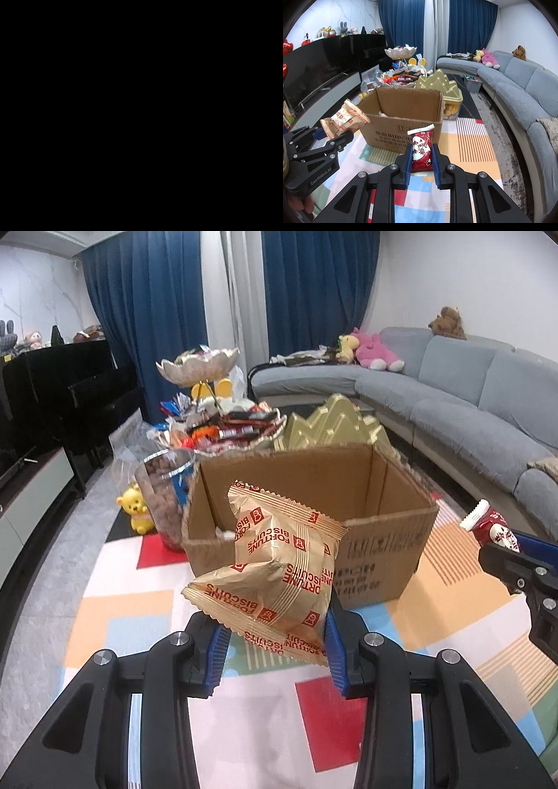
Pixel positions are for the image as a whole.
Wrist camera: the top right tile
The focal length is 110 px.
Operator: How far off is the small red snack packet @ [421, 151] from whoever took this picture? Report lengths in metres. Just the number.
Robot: 0.107
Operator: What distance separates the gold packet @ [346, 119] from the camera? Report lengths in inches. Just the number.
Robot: 5.3
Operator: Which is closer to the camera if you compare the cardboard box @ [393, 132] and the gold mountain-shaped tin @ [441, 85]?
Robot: cardboard box
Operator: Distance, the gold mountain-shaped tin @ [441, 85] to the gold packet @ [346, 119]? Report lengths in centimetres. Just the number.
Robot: 32.8
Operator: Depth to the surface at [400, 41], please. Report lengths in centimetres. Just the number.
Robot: 201.5
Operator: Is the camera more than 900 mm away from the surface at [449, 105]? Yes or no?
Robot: No.
